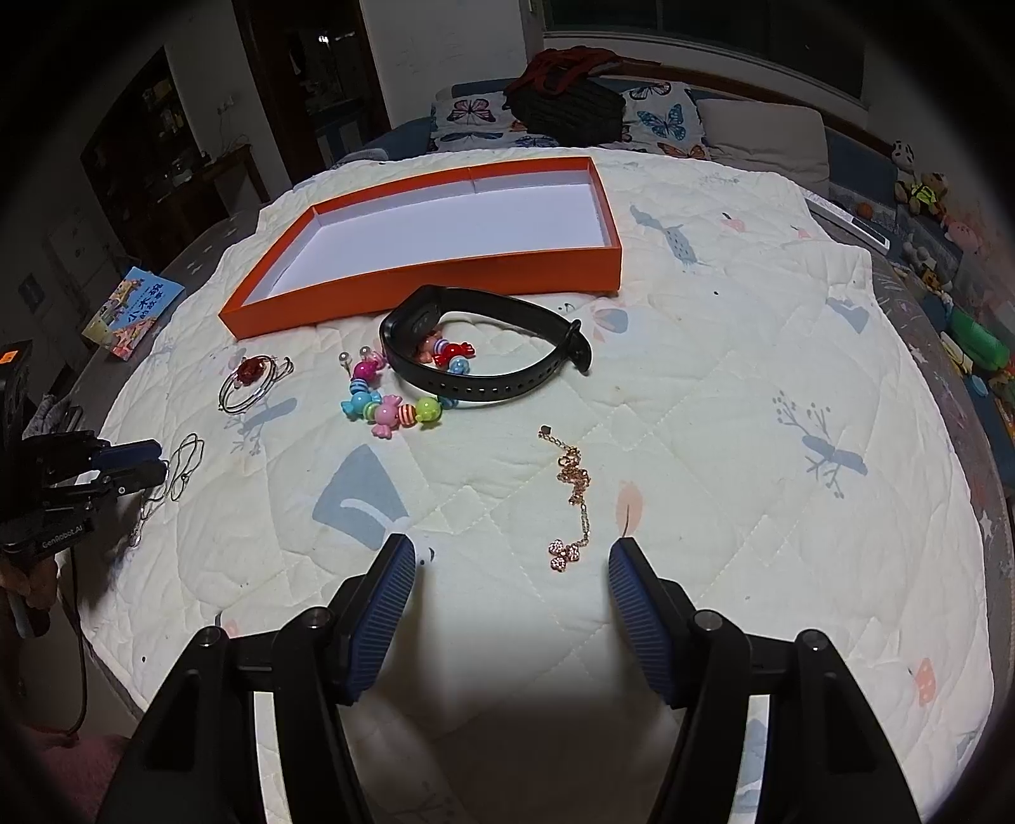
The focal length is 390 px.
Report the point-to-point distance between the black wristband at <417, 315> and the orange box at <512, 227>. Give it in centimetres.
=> around 14.4cm
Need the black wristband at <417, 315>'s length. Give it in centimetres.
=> around 10.0cm
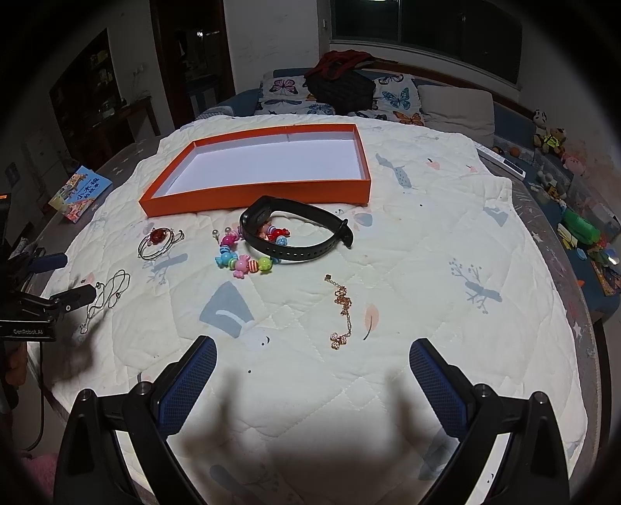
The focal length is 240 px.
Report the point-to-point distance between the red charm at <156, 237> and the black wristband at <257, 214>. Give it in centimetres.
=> around 14.1cm
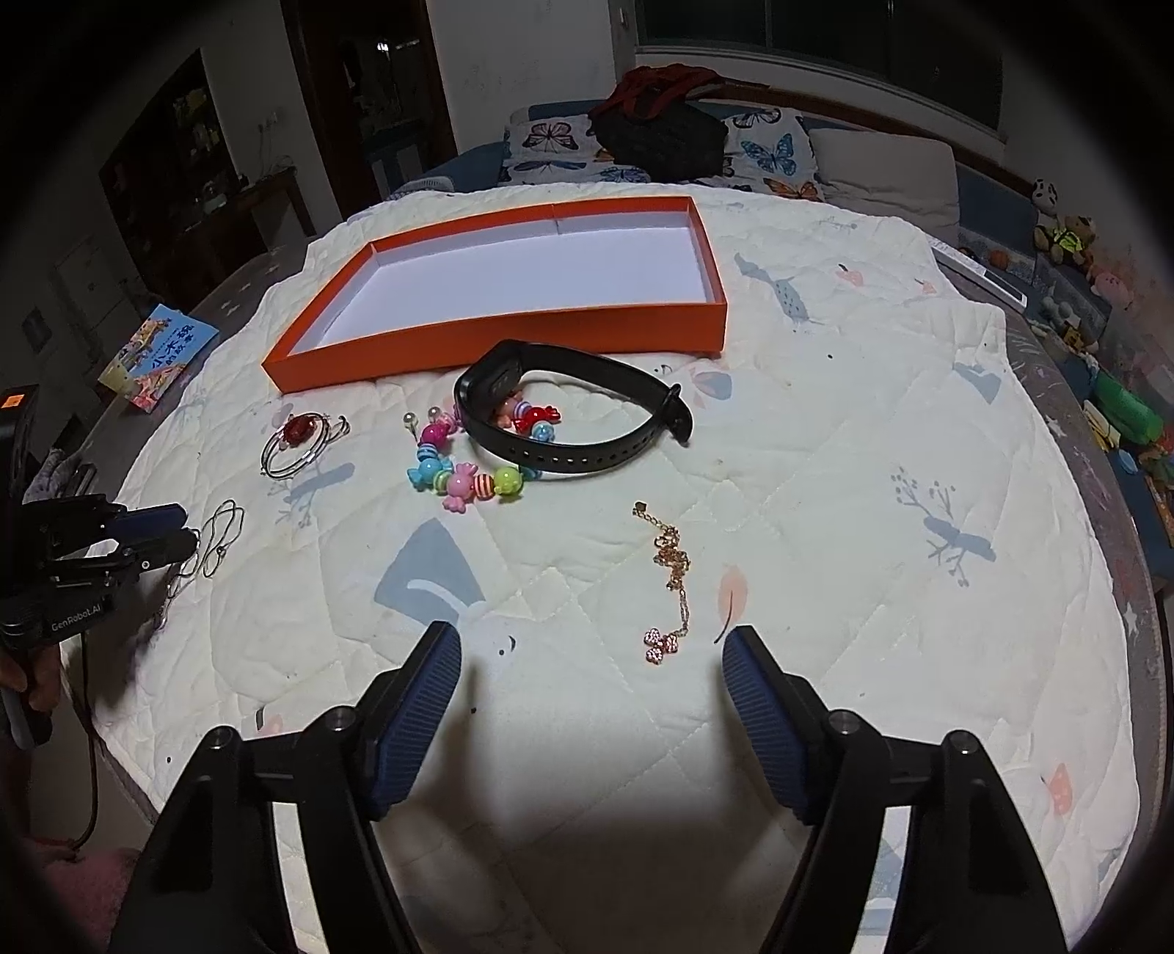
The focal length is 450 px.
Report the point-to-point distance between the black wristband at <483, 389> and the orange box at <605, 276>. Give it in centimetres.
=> around 15.2cm
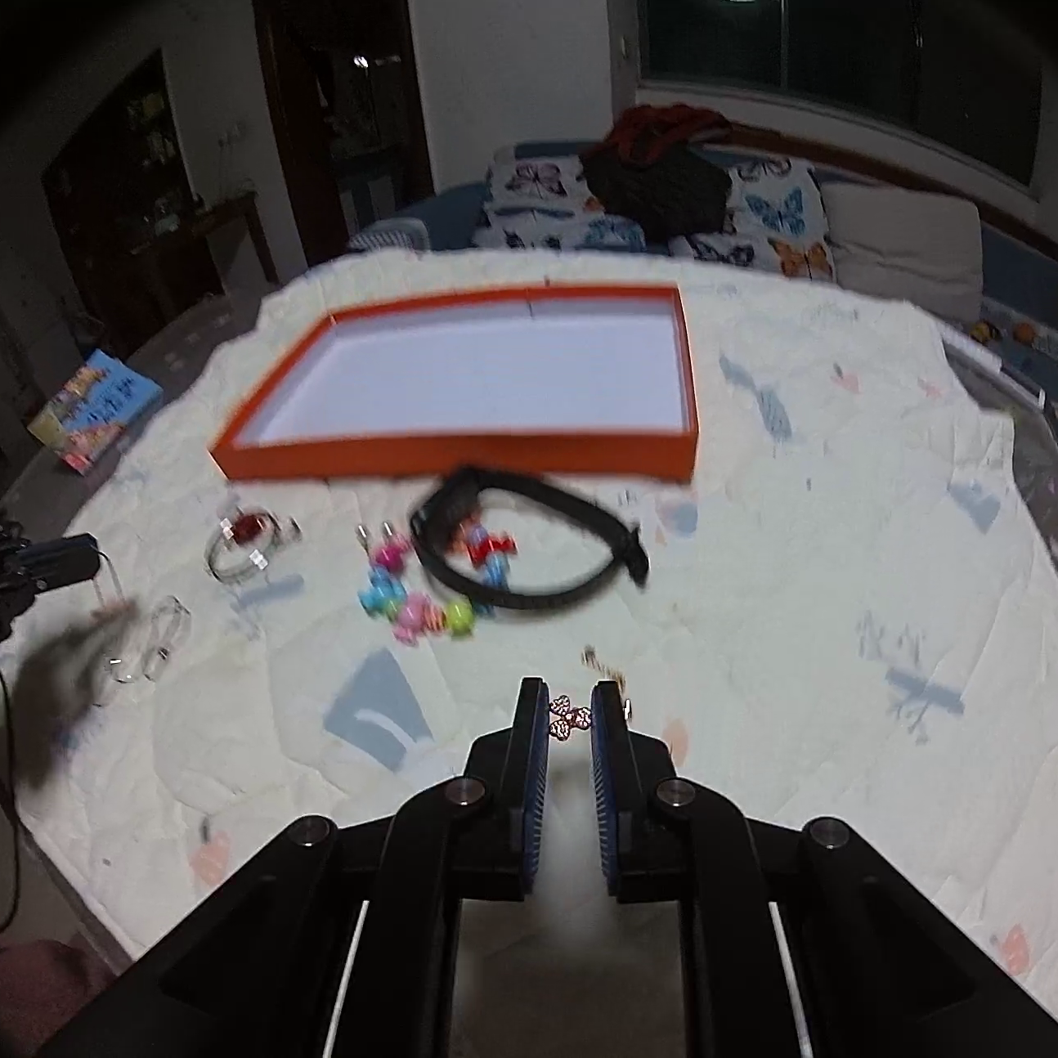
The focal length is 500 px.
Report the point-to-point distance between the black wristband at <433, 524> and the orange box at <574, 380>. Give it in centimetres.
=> around 14.9cm
